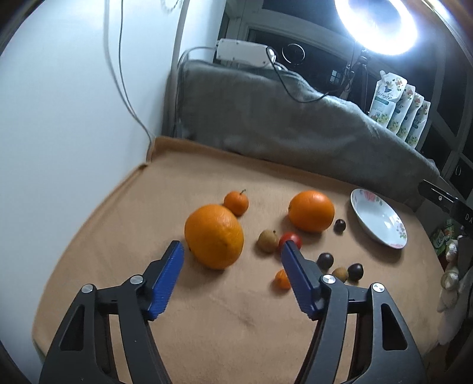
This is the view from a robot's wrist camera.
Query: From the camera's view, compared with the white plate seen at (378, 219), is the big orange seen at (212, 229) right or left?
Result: Left
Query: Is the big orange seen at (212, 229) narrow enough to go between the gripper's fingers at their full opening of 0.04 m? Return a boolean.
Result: False
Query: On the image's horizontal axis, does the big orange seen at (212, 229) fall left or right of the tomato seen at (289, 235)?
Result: Left
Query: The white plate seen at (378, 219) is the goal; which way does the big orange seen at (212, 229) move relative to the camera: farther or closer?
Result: Farther
